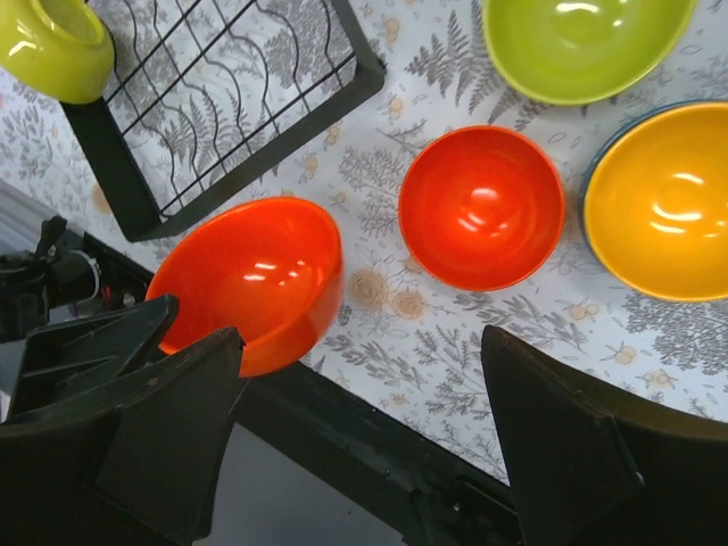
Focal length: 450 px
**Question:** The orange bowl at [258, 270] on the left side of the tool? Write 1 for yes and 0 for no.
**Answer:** 1

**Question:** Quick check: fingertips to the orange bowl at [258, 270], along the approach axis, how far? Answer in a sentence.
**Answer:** Depth-wise, along the approach, the orange bowl at [258, 270] lies in front of the fingers by 10.2cm.

